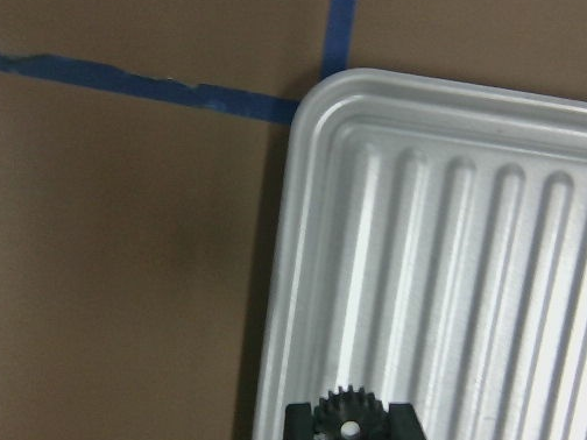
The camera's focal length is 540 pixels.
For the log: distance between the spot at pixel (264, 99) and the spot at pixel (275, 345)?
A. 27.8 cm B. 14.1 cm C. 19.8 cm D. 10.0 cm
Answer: D.
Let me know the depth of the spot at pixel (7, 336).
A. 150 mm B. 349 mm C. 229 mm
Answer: C.
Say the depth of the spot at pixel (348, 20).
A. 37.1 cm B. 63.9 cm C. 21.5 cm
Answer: C.
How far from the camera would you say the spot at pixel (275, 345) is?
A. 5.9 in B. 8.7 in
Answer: B.
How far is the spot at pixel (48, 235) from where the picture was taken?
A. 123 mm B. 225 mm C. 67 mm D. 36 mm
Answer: B.
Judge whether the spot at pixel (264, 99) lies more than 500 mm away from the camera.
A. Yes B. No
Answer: B.
